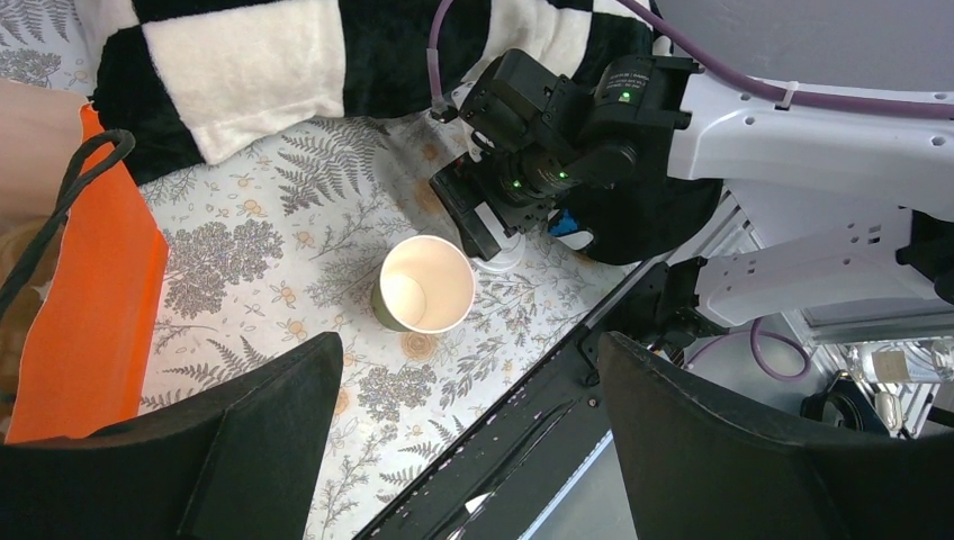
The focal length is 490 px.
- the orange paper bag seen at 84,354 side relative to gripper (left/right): left
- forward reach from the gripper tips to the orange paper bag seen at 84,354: 2.3 in
